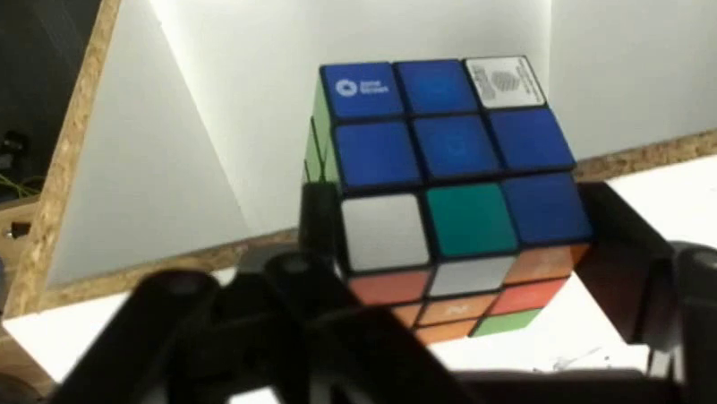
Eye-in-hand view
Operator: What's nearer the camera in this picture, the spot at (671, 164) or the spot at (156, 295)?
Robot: the spot at (156, 295)
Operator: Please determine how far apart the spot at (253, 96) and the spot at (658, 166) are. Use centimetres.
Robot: approximately 36 cm
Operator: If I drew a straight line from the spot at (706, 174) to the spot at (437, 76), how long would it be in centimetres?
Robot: approximately 9 cm
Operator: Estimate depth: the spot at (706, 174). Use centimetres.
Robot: approximately 20 cm
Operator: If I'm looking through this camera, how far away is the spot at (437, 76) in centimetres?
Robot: approximately 18 cm
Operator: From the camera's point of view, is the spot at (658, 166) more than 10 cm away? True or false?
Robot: true
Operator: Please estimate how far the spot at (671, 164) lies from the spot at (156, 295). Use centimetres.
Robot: approximately 15 cm
